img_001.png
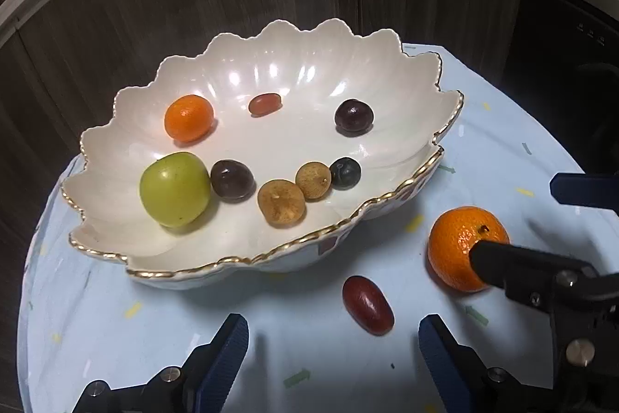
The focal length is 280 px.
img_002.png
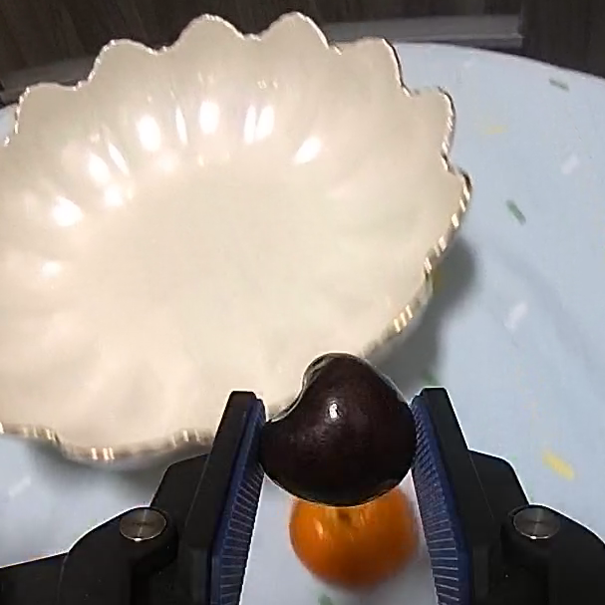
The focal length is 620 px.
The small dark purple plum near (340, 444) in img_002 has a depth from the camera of 10 cm.
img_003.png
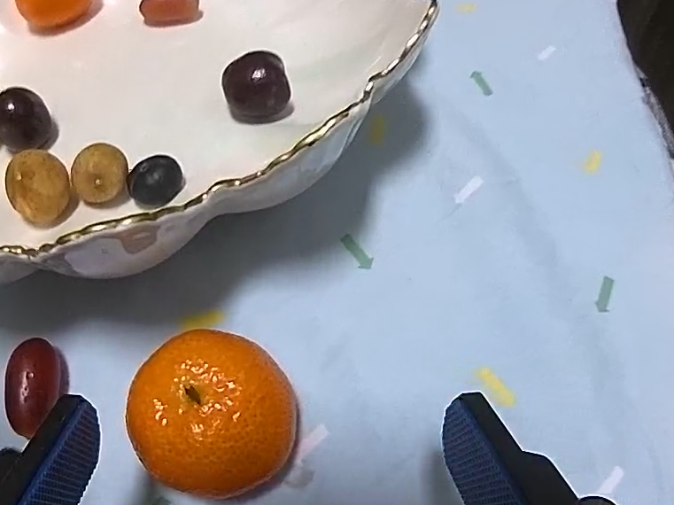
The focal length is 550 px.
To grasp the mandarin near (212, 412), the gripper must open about 5 cm.
